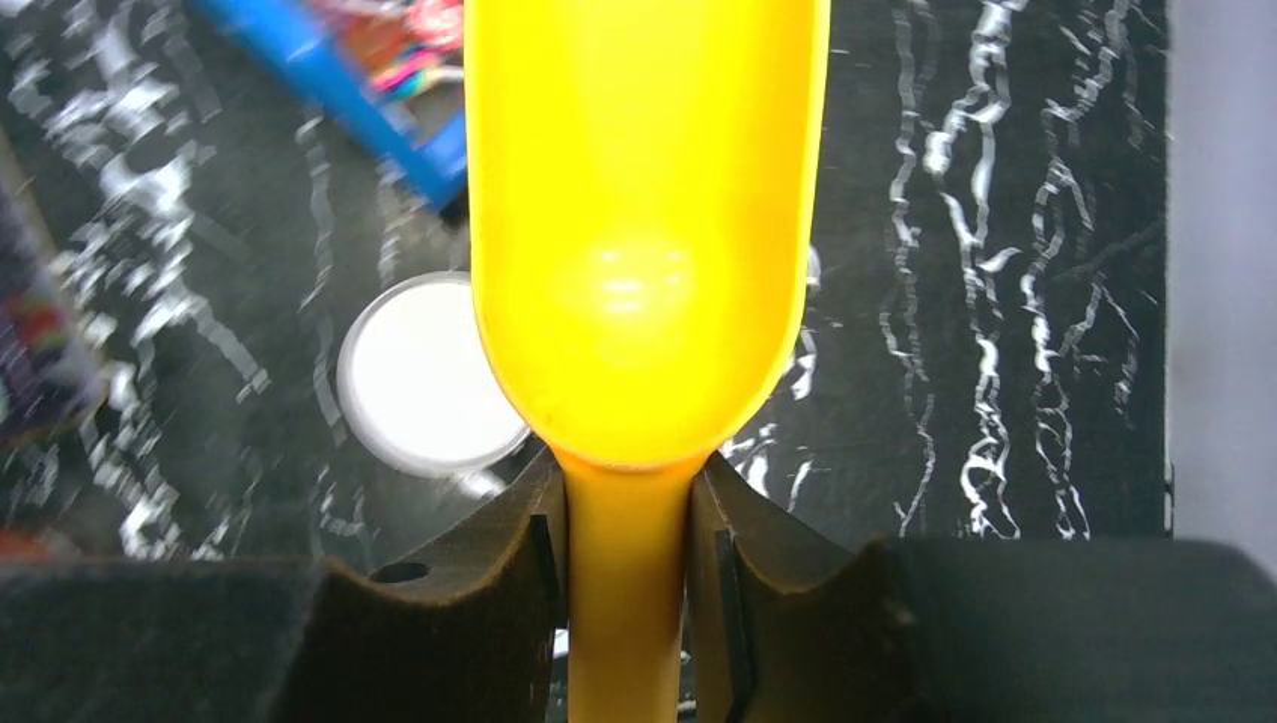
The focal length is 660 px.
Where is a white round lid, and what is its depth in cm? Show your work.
Position in the image: (432, 414)
Endpoints: (386, 293), (456, 471)
Size in the image = sqrt((456 - 386)^2 + (471 - 293)^2) = 191 px
Real size ≈ 8.3 cm
Distance = focal length * real size / size in the image = 660 * 8.3 / 191 = 28.7 cm
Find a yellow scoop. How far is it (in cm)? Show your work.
Position in the image: (645, 101)
Endpoints: (490, 361), (785, 361)
Size in the image = 785 - 490 = 295 px
Real size ≈ 5.3 cm
Distance = focal length * real size / size in the image = 660 * 5.3 / 295 = 11.9 cm
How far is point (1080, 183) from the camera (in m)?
0.343
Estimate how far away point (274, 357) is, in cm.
27.4
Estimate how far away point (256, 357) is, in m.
0.272
